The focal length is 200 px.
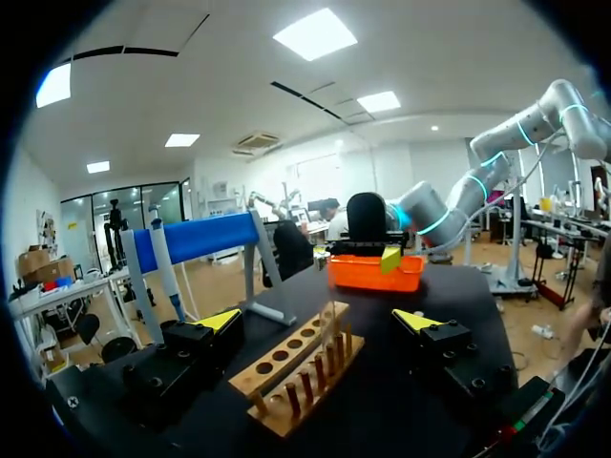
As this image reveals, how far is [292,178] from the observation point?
6221mm

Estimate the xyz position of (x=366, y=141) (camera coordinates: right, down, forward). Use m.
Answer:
(1.271, -2.454, 4.585)

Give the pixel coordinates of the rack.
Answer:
(297, 366)

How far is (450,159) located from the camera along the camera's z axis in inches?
157.17

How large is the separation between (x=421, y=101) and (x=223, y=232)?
3635 mm

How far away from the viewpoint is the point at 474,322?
31.4cm

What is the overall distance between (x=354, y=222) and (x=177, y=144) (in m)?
4.138

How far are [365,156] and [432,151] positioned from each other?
187.6 cm

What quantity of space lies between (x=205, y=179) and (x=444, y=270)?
5.073 metres

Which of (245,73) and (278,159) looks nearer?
(245,73)

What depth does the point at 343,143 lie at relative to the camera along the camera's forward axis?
4.653 m

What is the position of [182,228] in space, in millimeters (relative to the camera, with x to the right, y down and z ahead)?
(-232, -18, 300)

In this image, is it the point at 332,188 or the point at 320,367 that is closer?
the point at 320,367

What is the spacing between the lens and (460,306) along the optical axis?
0.391m

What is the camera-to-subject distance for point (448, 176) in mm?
4115

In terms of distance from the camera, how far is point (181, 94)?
1.595 m

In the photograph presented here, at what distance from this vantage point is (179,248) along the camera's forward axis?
0.287m

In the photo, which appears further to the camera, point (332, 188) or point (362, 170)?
point (332, 188)
